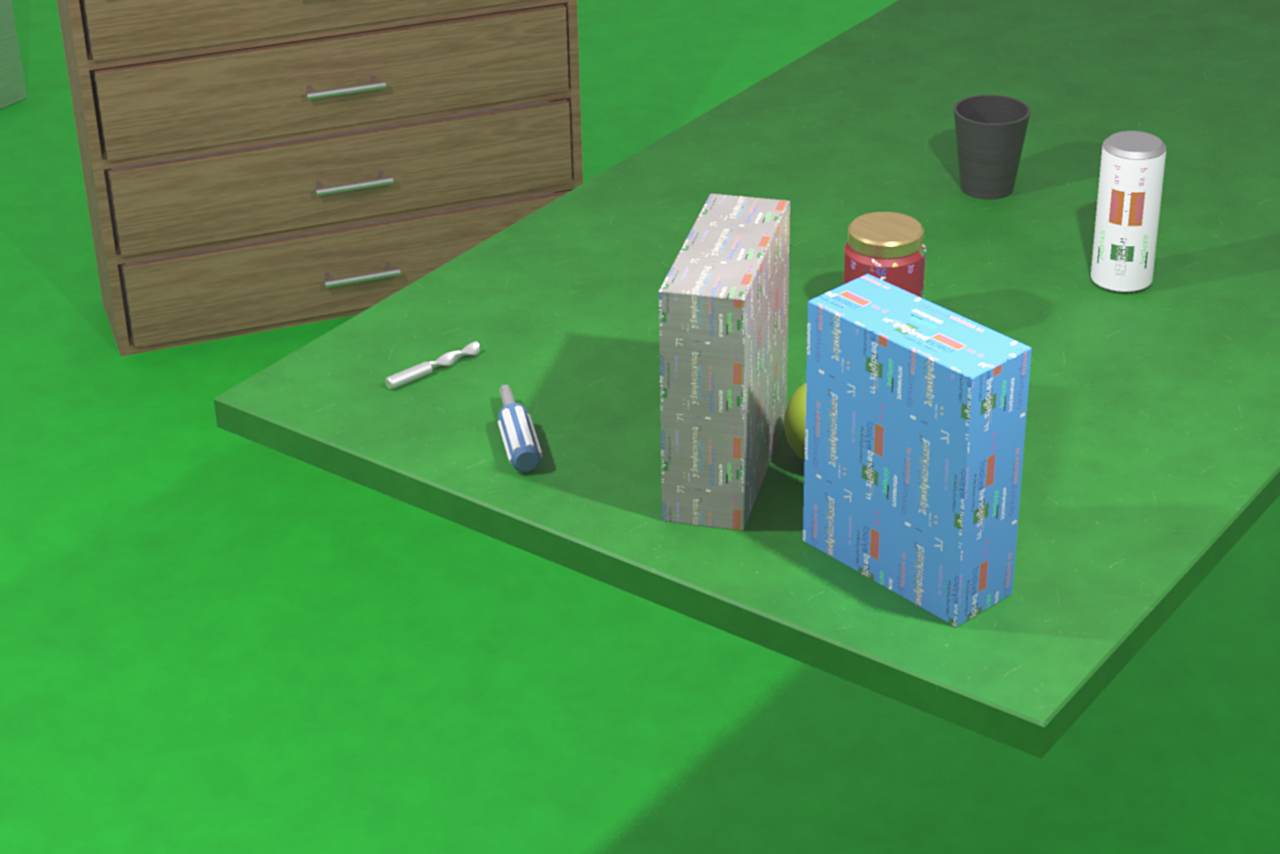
### Compare the depth of the screwdriver at 518,434 and the cup at 989,144. Which is farther?
Farther: the cup

### Tell me whether point 329,321 is closer to the camera than the can at 1128,211. (Y/N)
N

### What distance separates the cup at 989,144 from the screwdriver at 518,434? A rough figure will do.
roughly 0.6 metres

### Tell me the distance from the viewpoint to point 670,312. A rough figure will do.
Its depth is about 1.7 metres.

### Which is more close to camera, point 800,278 or point 590,107?
Pretty sure it's point 800,278.

### Which would the camera see as farther away: point 492,234 or point 1107,229?
The more distant is point 492,234.

### Find the distance between point 146,845 and the camera. A rough figure will do.
I'd say 2.5 metres.

### Say how far point 492,234 is from point 590,107. A rough figure will do.
I'd say 0.7 metres.

